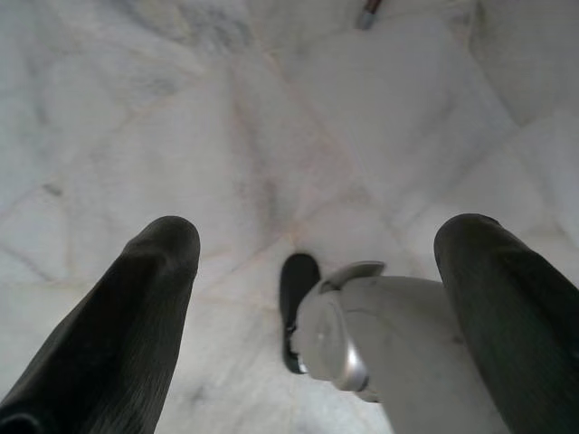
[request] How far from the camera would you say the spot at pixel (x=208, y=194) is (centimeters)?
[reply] About 60.4 cm from the camera.
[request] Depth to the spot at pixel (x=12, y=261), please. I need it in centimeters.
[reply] Approximately 59.1 cm.
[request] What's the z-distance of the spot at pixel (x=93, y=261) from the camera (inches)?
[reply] The depth is 23.5 in.
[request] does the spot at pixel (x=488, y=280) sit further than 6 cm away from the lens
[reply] Yep.
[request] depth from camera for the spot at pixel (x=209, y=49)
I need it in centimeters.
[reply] About 60.5 cm.
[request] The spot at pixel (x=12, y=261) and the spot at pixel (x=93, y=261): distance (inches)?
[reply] It's about 5.1 in.
